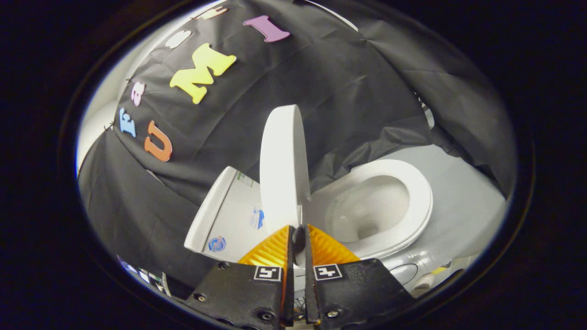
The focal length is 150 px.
**Work out whether the white tank seen at (224, 215) or the black cloth wall seen at (348, 91) is the more distant one.**
the black cloth wall

**If you measured from the camera, how much farther would the spot at (207, 122) be than the spot at (234, 227)? Report lengths in mm.**
372 millimetres

**Calculate the distance from the white tank seen at (224, 215) to the spot at (234, 227). Report lengths in mm.**
50 millimetres

